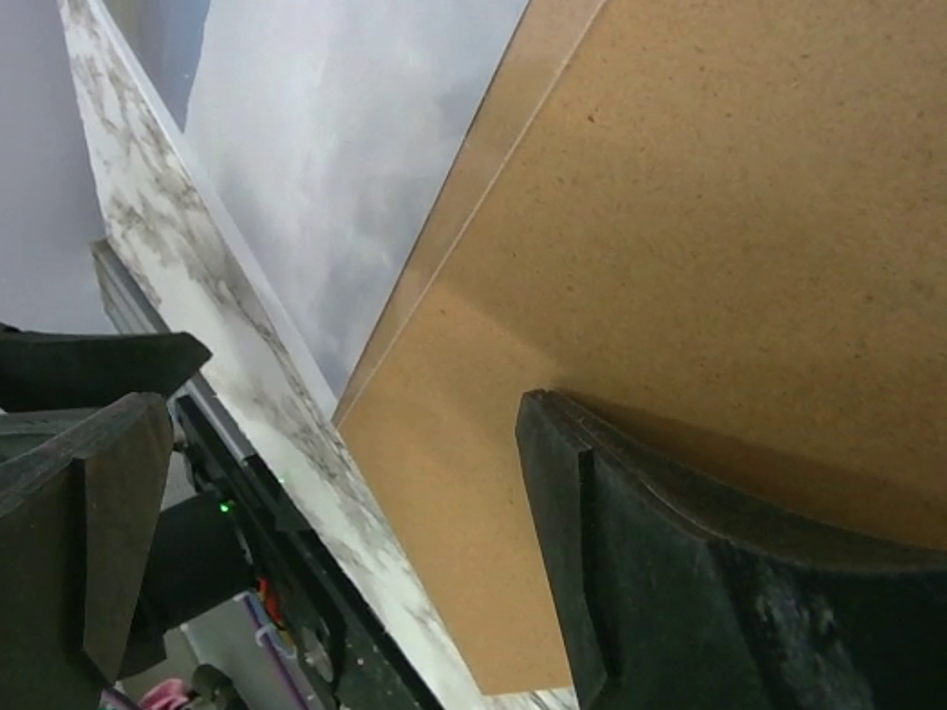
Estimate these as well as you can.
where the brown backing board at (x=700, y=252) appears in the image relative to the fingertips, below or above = above
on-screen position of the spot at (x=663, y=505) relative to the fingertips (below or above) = below
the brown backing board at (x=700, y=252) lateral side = right
